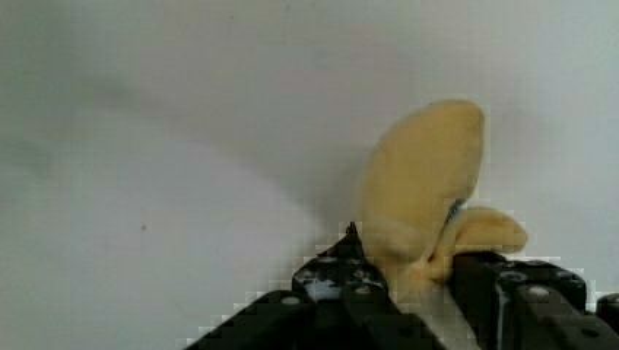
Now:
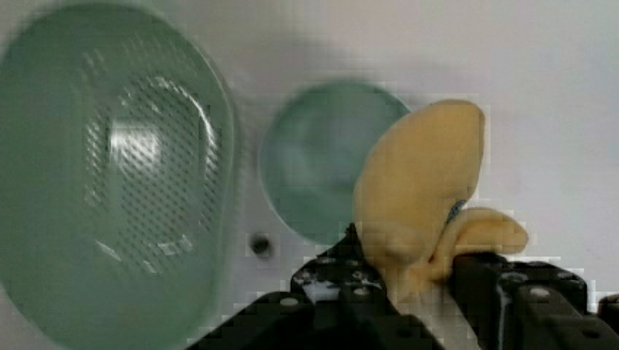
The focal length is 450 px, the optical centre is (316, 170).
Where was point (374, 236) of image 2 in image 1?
moved
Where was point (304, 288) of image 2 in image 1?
on the gripper
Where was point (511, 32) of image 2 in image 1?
out of view
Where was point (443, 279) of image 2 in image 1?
moved
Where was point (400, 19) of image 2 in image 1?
out of view
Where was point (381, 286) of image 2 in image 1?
on the gripper
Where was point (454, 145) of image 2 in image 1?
moved
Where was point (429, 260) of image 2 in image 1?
moved
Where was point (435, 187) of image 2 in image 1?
moved
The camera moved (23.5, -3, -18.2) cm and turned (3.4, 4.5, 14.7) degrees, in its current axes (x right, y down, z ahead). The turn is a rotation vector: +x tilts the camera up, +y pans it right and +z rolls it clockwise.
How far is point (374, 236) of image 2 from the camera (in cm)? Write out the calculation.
Match in image 1: it moved, so can't triangulate
Depth by eye ≈ 14.8 cm
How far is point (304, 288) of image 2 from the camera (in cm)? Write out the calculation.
Match in image 1: it moves with the camera, so can't triangulate
Depth by eye ≈ 12.0 cm
